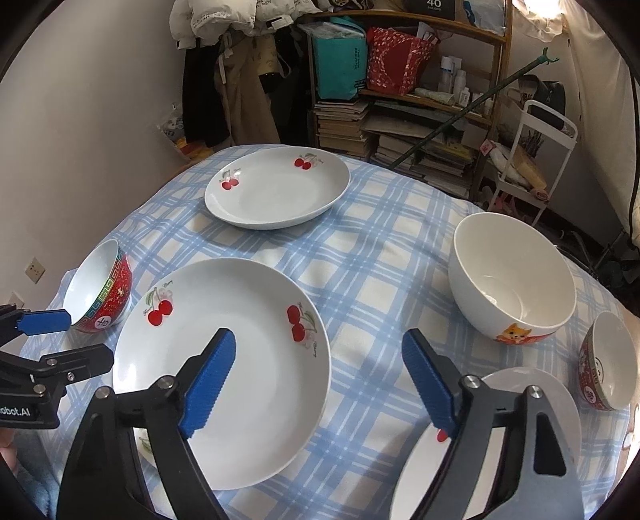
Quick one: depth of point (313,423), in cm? Relative to the camera, point (313,423) sits at a depth of 12.4 cm.
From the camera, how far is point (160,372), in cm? Relative to the camera, point (160,372) sits at a depth of 17.1 cm.
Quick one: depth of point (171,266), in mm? The depth of point (171,266) is 236 mm.
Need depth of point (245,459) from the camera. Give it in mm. From where the picture was taken, point (245,459) is about 127 mm away.
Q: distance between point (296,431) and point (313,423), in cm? The real-world distance between point (296,431) and point (313,423) is approximately 1.6 cm.
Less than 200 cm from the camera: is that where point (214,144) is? yes
